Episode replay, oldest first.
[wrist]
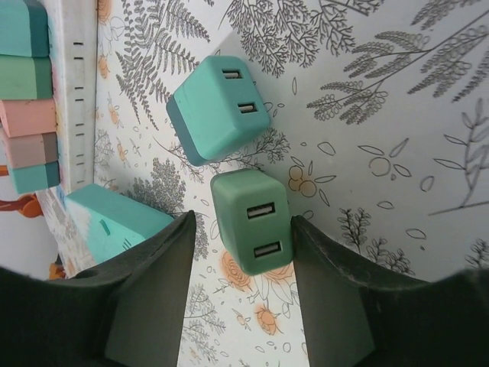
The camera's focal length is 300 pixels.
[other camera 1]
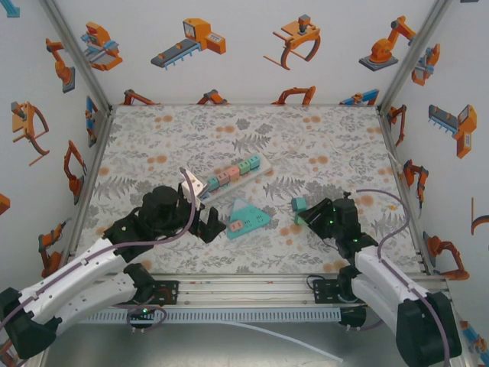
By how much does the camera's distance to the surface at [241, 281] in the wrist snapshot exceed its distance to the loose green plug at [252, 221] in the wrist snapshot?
About 7.5 cm.
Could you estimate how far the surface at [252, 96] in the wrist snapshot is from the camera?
About 14.4 cm.
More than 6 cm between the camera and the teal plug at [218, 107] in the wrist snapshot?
Yep.
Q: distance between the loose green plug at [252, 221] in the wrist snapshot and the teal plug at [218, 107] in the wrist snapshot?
About 5.4 cm.
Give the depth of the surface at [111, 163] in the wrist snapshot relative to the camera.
About 31.5 cm.
